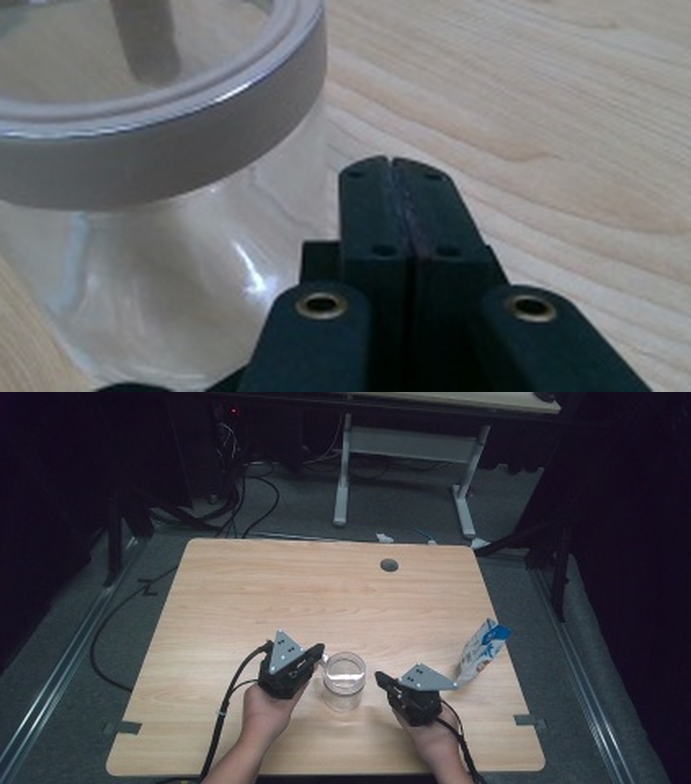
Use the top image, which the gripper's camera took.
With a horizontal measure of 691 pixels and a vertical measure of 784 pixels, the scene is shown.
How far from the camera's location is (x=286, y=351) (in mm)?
65

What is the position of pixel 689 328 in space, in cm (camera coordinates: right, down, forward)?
(9.7, 3.7, 17.3)

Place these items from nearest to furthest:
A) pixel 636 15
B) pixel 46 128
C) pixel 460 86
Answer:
pixel 46 128, pixel 460 86, pixel 636 15

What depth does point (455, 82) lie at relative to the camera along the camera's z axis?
24.6cm

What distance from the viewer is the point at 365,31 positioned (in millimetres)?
268

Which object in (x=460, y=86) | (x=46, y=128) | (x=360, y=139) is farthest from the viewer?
(x=460, y=86)

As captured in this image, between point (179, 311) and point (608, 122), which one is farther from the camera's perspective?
point (608, 122)

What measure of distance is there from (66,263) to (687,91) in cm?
23.7

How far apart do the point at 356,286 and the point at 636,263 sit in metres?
0.14

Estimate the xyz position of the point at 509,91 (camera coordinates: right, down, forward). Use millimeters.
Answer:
(65, -41, 243)

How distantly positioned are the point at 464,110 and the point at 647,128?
6.8cm

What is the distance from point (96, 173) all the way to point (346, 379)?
0.05 meters

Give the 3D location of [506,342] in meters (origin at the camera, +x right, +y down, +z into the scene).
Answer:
(0.018, 0.016, 0.067)

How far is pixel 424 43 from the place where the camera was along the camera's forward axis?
0.26m

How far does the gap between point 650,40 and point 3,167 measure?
0.865 feet

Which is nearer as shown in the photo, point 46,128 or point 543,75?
point 46,128

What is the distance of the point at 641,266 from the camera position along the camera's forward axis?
187 mm

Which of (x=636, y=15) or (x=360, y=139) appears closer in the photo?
(x=360, y=139)

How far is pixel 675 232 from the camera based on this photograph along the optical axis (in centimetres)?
19.6

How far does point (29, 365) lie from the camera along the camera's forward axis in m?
0.16

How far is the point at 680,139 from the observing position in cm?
22.5

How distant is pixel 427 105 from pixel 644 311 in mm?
105

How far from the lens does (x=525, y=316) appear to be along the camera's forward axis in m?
0.07
